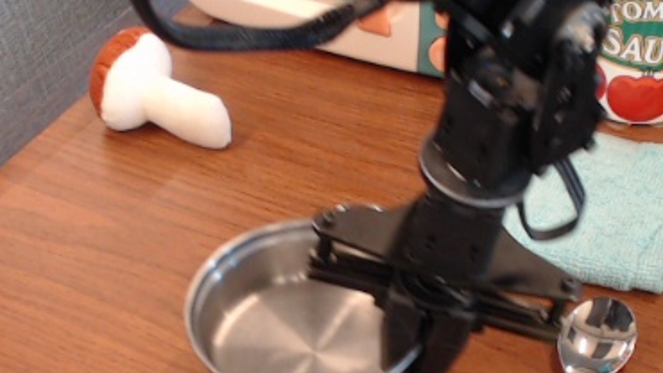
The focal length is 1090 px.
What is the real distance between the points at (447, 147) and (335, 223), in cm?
5.9
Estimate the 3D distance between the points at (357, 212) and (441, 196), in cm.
5.4
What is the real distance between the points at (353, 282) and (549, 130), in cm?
11.2
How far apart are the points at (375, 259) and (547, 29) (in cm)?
13.9
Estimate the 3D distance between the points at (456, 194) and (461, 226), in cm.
2.3
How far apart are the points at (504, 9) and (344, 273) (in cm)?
15.2
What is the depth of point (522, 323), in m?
0.417
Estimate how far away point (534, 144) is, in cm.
34.0
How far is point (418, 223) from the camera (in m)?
0.383
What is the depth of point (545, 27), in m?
0.301
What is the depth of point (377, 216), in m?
0.408
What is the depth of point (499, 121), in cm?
34.0
